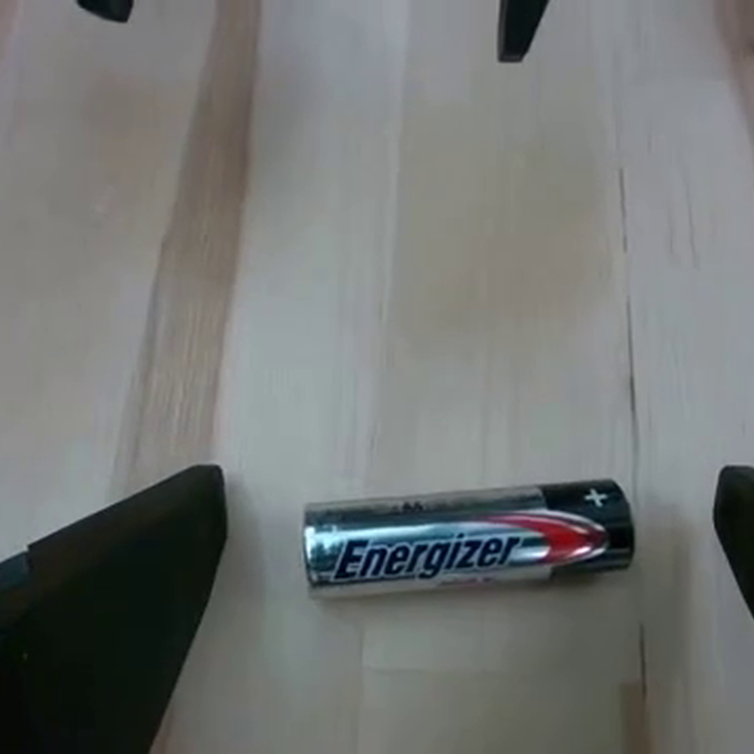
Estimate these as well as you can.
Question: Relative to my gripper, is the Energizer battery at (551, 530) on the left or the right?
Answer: Right

